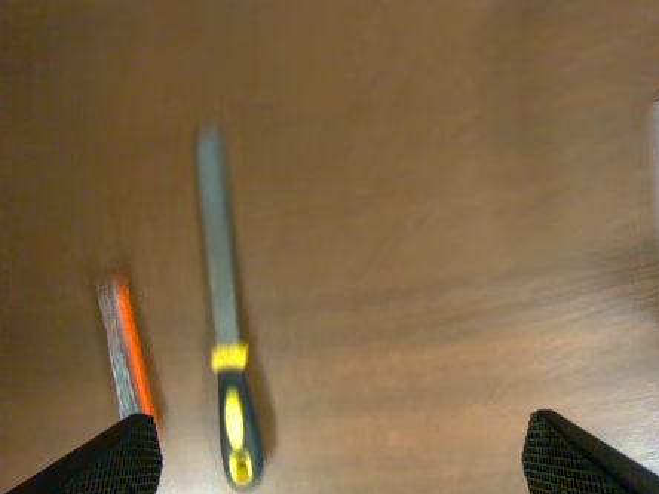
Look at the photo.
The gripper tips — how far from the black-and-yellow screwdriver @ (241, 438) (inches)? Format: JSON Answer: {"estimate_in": 10.6}
